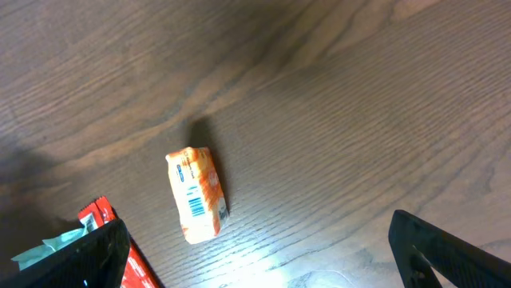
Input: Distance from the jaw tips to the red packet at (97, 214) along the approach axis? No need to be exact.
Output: ~0.14m
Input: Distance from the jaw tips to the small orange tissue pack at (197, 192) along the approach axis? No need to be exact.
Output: ~0.10m
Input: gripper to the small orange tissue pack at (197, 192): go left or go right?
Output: Left
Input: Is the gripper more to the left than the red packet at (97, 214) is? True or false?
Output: False
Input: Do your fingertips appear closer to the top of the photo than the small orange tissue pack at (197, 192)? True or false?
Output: False
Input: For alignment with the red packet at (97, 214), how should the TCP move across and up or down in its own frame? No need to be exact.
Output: 0.16m left; 0.11m down
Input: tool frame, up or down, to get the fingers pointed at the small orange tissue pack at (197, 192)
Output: Down
